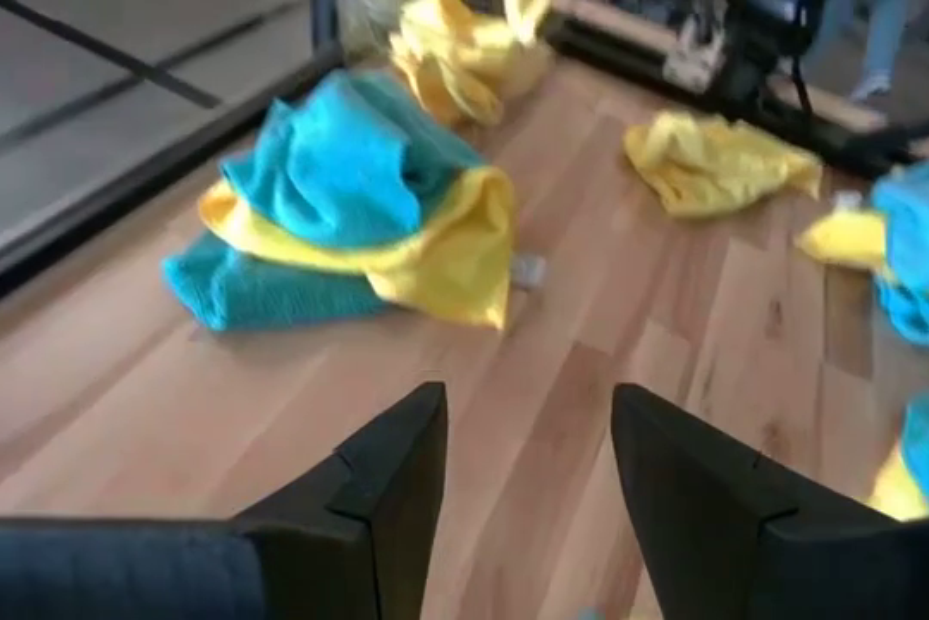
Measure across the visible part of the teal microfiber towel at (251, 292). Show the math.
Real size ≈ 11.7 cm
Opposite edges: (163, 267), (340, 318)
Apparent size = √((340 - 163)² + (318 - 267)²) = 184 px
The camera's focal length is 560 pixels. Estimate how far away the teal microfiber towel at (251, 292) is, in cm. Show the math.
Distance = focal length × real size / apparent size = 560 × 11.7 / 184 = 35.6 cm
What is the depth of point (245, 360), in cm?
34.2
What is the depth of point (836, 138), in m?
0.616
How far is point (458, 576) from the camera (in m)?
0.288
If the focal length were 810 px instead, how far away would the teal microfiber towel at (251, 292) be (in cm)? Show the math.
Distance = focal length × real size / apparent size = 810 × 11.7 / 184 = 51.5 cm
